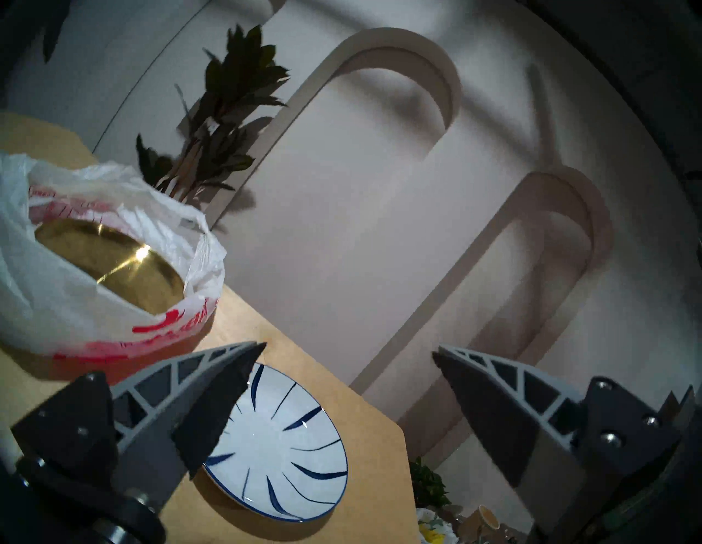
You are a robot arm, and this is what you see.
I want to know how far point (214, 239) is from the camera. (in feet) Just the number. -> 1.5
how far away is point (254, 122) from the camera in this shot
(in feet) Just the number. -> 4.7
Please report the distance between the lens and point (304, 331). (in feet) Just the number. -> 5.4
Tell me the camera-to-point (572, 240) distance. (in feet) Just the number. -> 5.2
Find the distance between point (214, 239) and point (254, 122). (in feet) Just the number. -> 4.2
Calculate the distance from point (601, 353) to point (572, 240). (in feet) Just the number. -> 2.5
